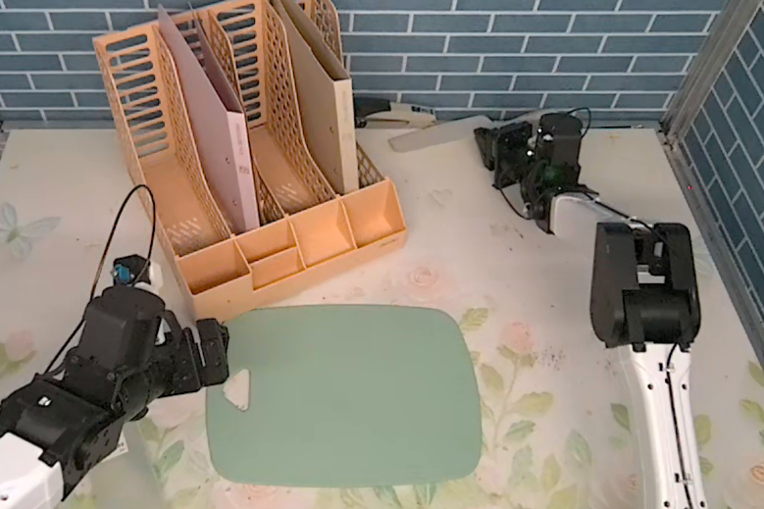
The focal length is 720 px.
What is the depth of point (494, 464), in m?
0.877
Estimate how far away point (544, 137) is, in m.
0.982
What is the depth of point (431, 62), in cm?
117.7
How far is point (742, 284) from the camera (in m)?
1.096
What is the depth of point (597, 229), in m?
0.778
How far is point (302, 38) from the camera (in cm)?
90.8
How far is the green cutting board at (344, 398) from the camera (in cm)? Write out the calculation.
Real span: about 24.8 cm
Edge pixels: (344, 305), (344, 490)
Apparent span = 490 - 305 = 185 px
Depth = focal length * real span / apparent span = 720 * 24.8 / 185 = 96.5 cm
